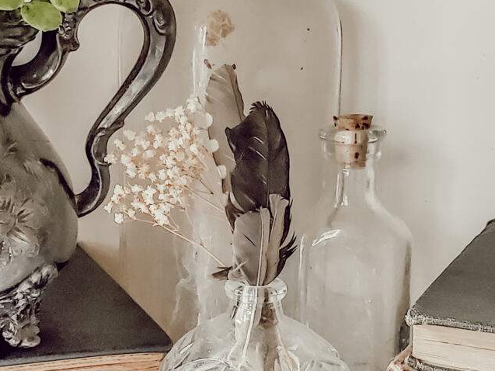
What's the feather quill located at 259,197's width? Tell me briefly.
Something like 2.5 centimeters.
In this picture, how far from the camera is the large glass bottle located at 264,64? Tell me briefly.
71.8 centimeters.
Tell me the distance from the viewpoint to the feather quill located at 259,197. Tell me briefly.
About 57.9 centimeters from the camera.
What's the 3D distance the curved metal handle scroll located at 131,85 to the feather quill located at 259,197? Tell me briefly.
About 9.9 centimeters, straight-line.
